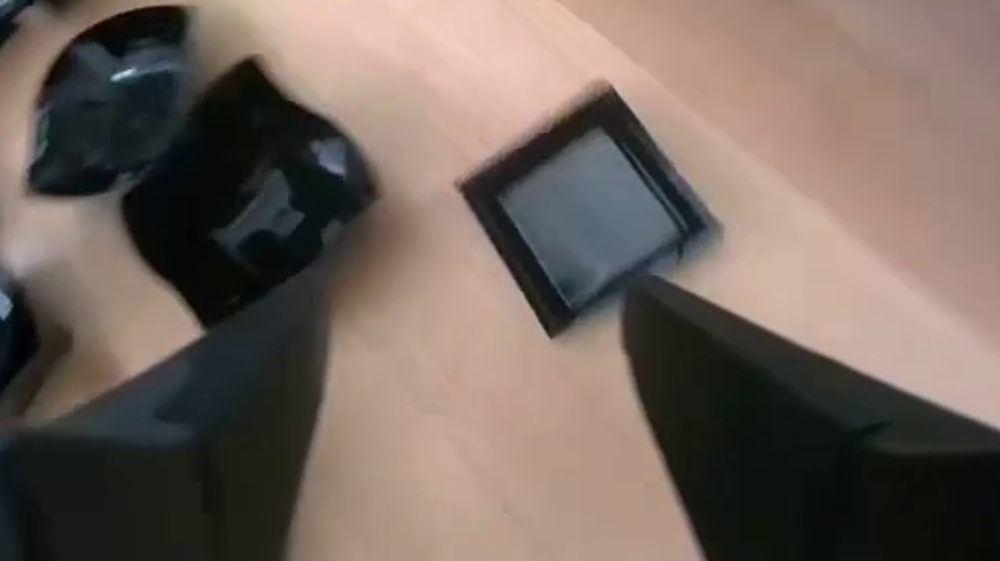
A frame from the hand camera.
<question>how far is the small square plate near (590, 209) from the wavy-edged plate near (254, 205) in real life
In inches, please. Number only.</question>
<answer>5.0</answer>
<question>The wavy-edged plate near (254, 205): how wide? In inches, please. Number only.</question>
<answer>3.4</answer>
